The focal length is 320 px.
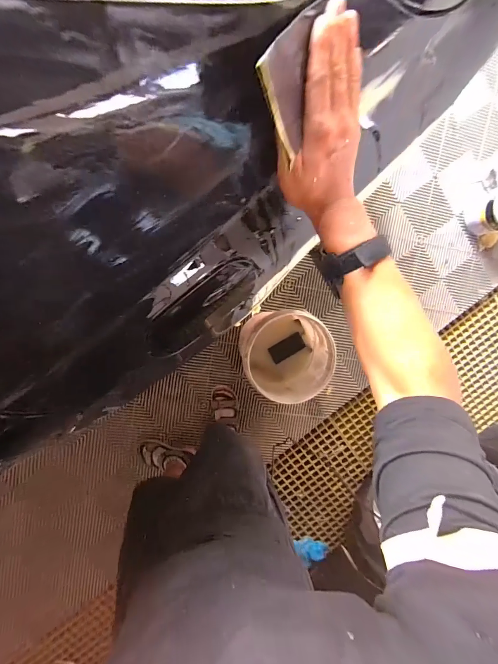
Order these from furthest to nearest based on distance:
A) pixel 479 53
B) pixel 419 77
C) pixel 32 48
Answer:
pixel 479 53 > pixel 419 77 > pixel 32 48

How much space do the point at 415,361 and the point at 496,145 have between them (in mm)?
1617

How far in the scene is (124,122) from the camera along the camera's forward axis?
0.693 ft

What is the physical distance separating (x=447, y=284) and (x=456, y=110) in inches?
26.20

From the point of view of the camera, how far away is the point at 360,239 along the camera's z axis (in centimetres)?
32.0

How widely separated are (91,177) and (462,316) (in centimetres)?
155.7

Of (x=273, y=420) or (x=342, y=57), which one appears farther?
(x=273, y=420)

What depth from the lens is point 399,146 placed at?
0.44 meters

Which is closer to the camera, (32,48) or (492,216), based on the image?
(32,48)

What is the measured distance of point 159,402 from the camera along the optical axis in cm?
127.1

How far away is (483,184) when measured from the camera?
4.289 ft

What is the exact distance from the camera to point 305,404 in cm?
135.5

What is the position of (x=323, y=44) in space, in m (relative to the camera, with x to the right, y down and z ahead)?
(0.061, -0.237, 0.265)

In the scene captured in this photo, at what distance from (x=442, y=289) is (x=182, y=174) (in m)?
1.41

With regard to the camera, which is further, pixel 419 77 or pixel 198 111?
pixel 419 77

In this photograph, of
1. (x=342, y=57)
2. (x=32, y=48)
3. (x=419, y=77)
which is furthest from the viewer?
(x=419, y=77)

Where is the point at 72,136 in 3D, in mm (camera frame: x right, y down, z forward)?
(-107, -119, 195)

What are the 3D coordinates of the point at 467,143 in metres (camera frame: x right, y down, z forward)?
(0.875, -0.754, 1.286)

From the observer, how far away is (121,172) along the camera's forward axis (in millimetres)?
232

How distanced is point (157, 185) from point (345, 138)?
0.582ft

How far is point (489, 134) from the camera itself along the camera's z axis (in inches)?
52.01

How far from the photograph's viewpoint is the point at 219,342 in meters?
1.26

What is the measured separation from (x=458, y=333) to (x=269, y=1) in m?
1.52
